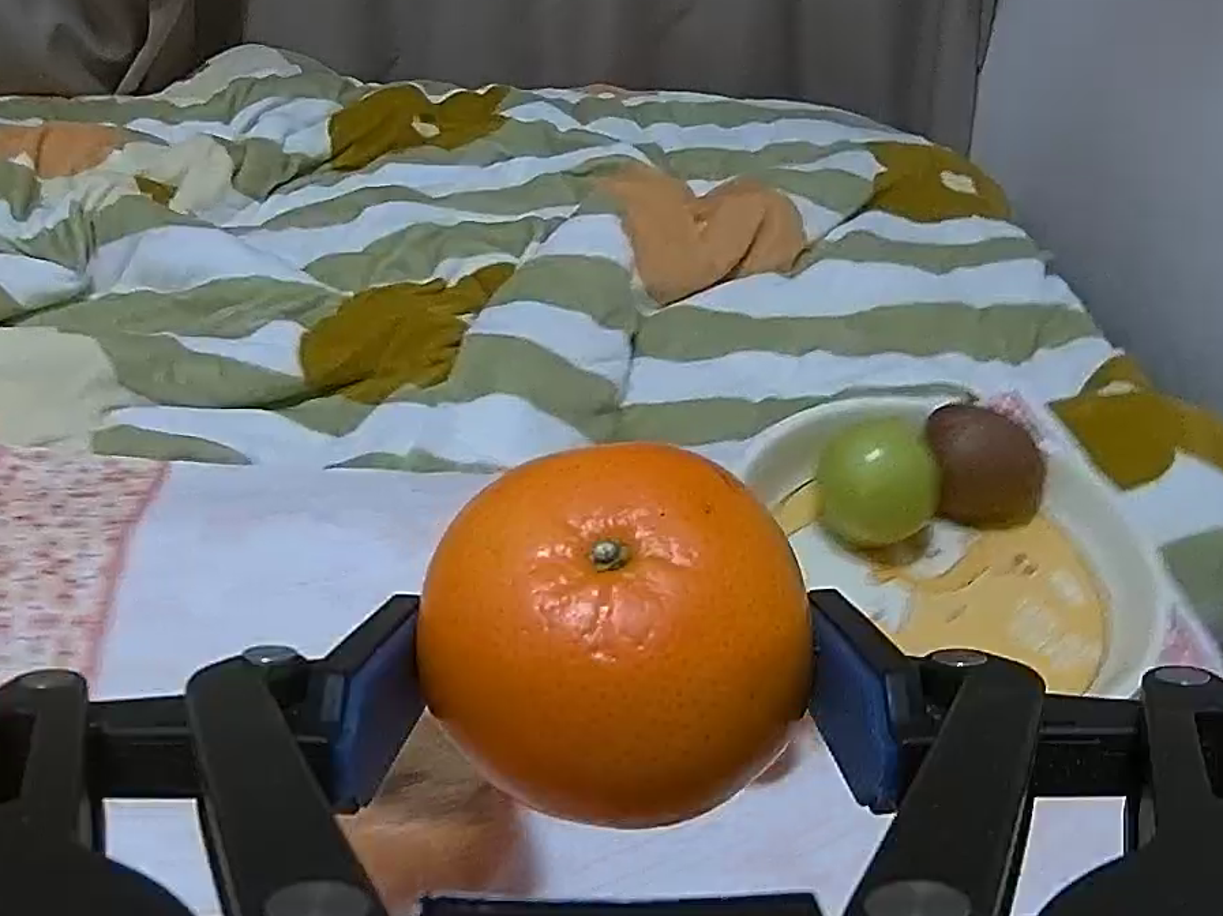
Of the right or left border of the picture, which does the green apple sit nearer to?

right

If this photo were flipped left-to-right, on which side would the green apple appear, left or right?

left

